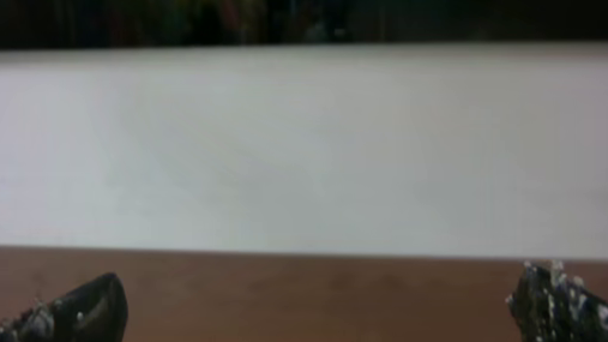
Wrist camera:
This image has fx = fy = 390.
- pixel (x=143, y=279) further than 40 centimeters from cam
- Yes.
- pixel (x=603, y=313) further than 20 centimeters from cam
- No.
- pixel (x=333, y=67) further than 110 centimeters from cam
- No.
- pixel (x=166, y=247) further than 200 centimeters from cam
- No.
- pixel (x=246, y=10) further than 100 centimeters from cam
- No.
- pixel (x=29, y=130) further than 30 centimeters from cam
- Yes.
